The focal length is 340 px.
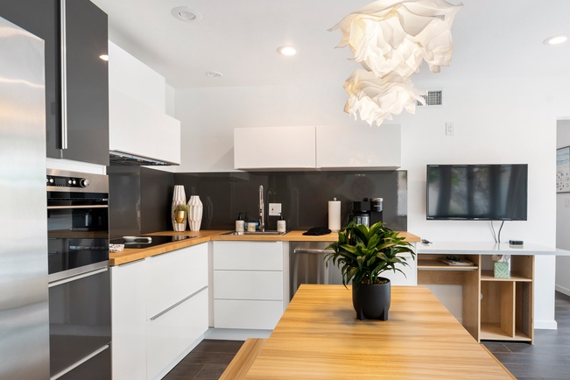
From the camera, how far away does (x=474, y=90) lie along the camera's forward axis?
3467mm

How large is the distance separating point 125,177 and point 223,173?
3.46 feet

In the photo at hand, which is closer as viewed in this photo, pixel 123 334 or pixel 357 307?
pixel 357 307

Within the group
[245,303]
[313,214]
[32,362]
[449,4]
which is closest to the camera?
[449,4]

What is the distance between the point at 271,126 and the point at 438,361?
3.07 m

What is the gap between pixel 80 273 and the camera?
173 cm

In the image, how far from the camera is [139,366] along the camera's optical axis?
7.19 feet

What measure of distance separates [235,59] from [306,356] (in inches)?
109

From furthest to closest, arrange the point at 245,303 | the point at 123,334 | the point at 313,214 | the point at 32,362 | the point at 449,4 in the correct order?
the point at 313,214 → the point at 245,303 → the point at 123,334 → the point at 32,362 → the point at 449,4

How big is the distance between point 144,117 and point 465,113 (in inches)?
119

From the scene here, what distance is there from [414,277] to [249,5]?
249cm

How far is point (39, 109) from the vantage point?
53.1 inches

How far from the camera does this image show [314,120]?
3758 mm

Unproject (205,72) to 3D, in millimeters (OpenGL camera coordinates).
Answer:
(-757, 1141, -3535)

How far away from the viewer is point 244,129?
3.54 m

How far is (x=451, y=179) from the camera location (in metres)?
3.34

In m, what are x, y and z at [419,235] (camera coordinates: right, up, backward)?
(1.46, -0.49, -3.52)

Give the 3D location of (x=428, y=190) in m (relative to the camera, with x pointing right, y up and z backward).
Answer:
(1.48, -0.01, -3.39)

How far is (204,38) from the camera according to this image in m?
2.81

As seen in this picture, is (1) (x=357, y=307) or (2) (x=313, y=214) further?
(2) (x=313, y=214)

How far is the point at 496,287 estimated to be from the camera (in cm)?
327

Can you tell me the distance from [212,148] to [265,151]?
2.61 ft

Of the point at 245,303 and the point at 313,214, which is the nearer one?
the point at 245,303
